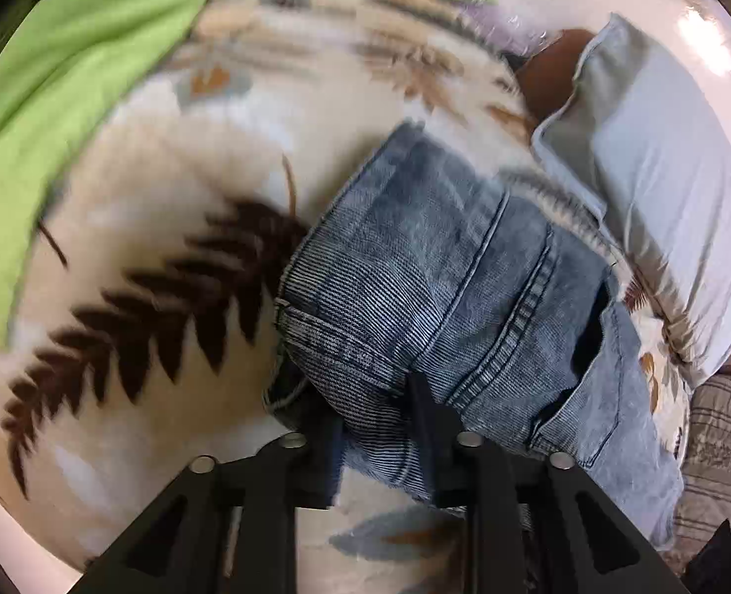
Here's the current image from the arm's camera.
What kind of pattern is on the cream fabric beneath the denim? It has a print of leaves, including a dark brown fern-like frond.
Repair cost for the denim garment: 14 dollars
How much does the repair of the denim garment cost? The repair costs 14 dollars.
Guess how far the pants seen at column 437, row 283 is from the lens. [cm] Roughly is fine. Tell me briefly. 11 cm from the camera.
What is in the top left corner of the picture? It is a bright green piece of cloth.
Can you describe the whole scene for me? A black gripper is positioned over a crumpled piece of denim clothing lying on a cream fabric with a leaf print. A bright green cloth is at the upper left, and a pale pillow or cushion is at the upper right. Part of a brownish patterned fabric shows at the right edge.
Next, the distance between the leaf-patterned blanket seen at column 140, row 243 and the pants seen at column 437, row 283. [cm] Roughly is fine. Tell me briefly. approx 12 cm
Looking at this photo, is pixel column 275, row 484 or pixel column 439, row 121 farther from where the picture was taken? Tell me briefly. Pixel column 439, row 121 is further.
Distance from pixel column 508, row 237 to pixel column 275, row 484? [cm] Roughly is fine. Tell me briefly. roughly 14 cm
